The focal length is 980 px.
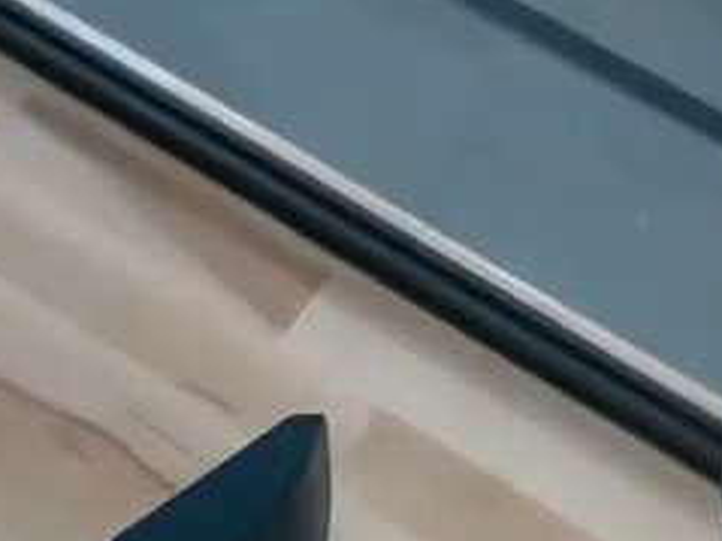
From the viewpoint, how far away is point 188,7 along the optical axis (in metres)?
1.741

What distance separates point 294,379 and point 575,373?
12.5 cm

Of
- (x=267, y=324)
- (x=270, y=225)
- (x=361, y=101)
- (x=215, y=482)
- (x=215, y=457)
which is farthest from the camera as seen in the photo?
(x=361, y=101)

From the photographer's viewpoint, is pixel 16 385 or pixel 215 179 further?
pixel 215 179

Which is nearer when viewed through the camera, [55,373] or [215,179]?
[55,373]

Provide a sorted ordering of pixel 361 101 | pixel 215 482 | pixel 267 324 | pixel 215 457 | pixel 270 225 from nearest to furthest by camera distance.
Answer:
pixel 215 482 → pixel 215 457 → pixel 267 324 → pixel 270 225 → pixel 361 101

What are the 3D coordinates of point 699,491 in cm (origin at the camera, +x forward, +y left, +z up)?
(42.4, -15.1, -9.8)

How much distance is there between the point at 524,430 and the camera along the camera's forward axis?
43.0cm

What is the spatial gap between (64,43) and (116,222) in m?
0.103

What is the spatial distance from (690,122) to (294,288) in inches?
57.72

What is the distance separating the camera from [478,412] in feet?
1.421

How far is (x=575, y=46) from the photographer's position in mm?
1820

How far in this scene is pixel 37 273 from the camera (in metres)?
0.445

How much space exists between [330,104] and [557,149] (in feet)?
1.280

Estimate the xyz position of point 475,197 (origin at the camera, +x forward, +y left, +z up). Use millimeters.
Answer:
(1588, -188, 117)

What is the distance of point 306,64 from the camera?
5.592ft

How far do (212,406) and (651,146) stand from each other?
1425mm

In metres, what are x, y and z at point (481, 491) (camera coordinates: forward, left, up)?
(0.413, -0.052, -0.093)

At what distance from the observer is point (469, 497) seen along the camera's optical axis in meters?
0.411

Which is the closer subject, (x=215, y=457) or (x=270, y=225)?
(x=215, y=457)

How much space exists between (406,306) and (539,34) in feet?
4.834

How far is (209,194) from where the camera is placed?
1.564 ft

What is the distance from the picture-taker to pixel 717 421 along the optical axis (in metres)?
0.428
